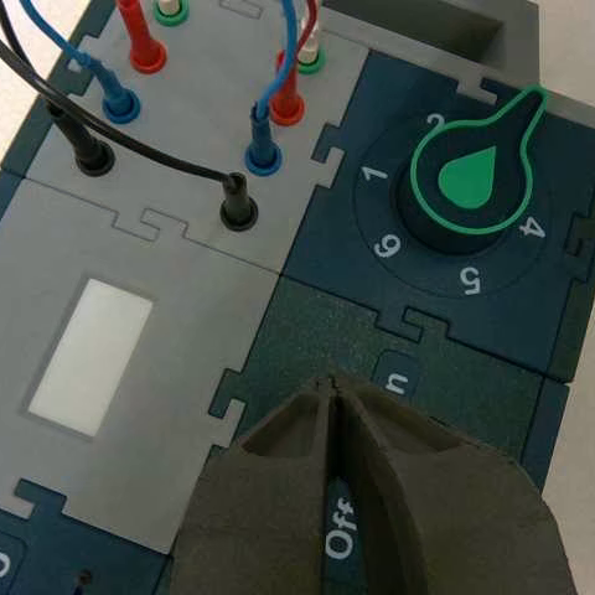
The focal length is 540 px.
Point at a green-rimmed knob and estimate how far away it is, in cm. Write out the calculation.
Pixel: (464, 198)
Endpoints: (411, 157), (532, 175)
Apparent size = √((532 - 411)² + (175 - 157)²) = 122 px
Actual size ≈ 4.1 cm
Distance from the camera = focal length × actual size / apparent size = 540 × 4.1 / 122 = 18.1 cm
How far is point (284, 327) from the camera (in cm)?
18.7
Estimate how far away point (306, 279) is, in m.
0.191
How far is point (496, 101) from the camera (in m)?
0.210
